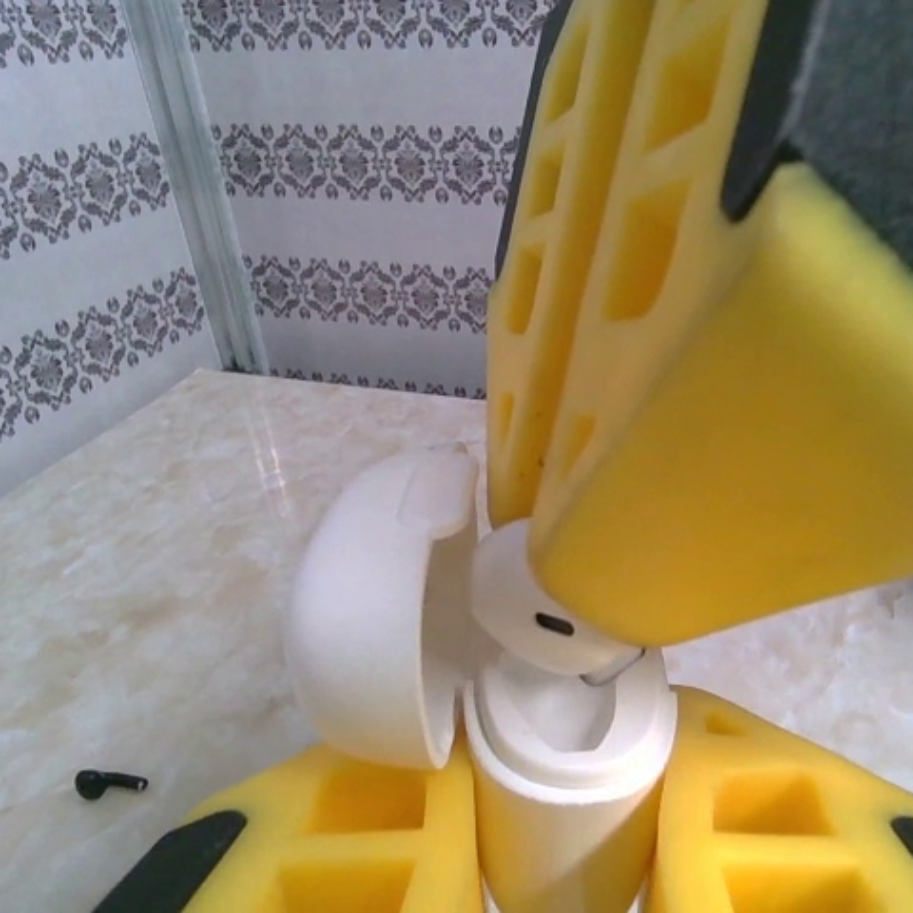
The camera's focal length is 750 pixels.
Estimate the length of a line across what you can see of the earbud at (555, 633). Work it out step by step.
Physical span ~ 1.9 cm
Edges: (478, 545), (600, 683)
Span in the image = sqrt((600 - 478)**2 + (683 - 545)**2) = 184 px
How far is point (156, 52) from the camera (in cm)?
69.6
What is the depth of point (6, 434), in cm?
62.3
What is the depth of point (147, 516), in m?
0.578
